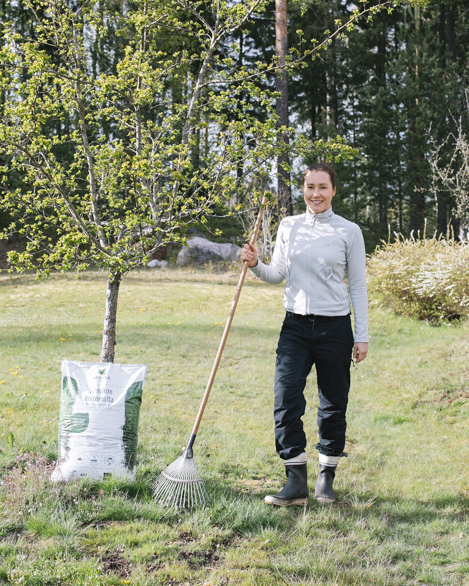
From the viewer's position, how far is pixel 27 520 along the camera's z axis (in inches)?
109

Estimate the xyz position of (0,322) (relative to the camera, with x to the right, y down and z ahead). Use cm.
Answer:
(-418, 53, 994)

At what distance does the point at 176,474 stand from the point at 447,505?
1.68 m

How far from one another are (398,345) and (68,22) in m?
6.54

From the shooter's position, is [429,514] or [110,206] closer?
[429,514]

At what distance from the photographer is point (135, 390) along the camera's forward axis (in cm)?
325

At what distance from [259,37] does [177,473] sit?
938 inches

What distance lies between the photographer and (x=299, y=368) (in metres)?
3.31

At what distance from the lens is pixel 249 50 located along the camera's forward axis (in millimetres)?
24656

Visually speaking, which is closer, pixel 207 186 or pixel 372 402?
pixel 207 186

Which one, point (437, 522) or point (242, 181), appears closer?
point (437, 522)

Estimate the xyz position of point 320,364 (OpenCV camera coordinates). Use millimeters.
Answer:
(518, 430, 3354)

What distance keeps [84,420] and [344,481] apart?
176 cm

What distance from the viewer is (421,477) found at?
3902 millimetres

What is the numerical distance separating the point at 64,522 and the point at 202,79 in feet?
9.67

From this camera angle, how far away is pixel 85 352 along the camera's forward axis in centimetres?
761

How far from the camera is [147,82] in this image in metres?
3.56

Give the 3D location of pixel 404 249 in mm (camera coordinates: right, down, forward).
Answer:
(3288, -842, 10734)

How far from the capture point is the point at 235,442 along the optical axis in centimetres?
438

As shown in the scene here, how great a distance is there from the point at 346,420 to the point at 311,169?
2809 mm

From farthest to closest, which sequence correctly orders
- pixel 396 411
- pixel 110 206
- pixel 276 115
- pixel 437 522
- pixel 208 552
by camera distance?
pixel 396 411, pixel 110 206, pixel 276 115, pixel 437 522, pixel 208 552

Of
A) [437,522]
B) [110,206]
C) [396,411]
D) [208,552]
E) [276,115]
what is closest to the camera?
[208,552]

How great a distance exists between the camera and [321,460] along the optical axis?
11.2ft
